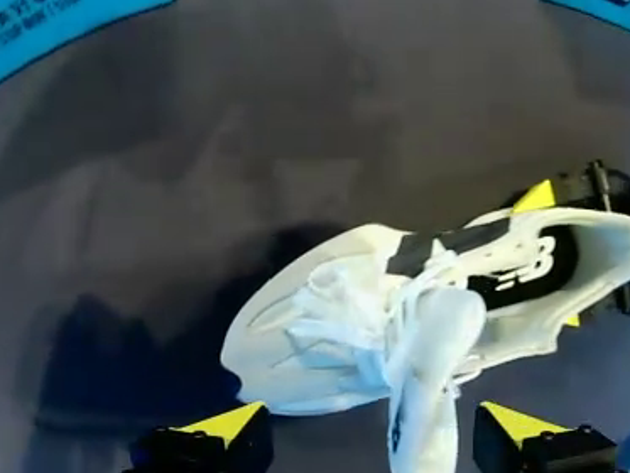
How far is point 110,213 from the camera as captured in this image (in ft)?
0.822

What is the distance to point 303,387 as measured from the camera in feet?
0.619

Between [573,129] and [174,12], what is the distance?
0.408 m

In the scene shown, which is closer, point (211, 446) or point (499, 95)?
point (211, 446)

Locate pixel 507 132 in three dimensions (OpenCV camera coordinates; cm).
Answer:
(16.9, -9.9, 28.0)

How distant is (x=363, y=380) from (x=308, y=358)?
3.3 cm

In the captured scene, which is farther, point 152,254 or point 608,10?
point 608,10

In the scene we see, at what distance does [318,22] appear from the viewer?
274 mm

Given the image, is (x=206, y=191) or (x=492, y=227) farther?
(x=206, y=191)

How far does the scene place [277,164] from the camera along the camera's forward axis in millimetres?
262

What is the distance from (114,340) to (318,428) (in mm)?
176

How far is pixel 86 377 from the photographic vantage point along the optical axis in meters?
0.237

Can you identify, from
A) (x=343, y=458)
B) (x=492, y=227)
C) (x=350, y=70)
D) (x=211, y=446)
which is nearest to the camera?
(x=211, y=446)

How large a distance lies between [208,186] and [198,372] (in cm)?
13.7

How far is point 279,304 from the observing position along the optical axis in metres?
0.197

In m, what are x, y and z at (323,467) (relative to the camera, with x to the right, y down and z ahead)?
(0.000, 0.183, 0.244)

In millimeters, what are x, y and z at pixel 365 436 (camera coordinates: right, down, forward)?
(36, 158, 249)

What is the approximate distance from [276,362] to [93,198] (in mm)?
199

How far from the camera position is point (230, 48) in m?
0.267

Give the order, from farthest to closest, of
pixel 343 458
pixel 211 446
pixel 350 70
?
pixel 350 70 > pixel 343 458 > pixel 211 446

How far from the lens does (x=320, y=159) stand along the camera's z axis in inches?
10.43

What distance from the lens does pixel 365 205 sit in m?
0.265

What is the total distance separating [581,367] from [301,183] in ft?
1.059
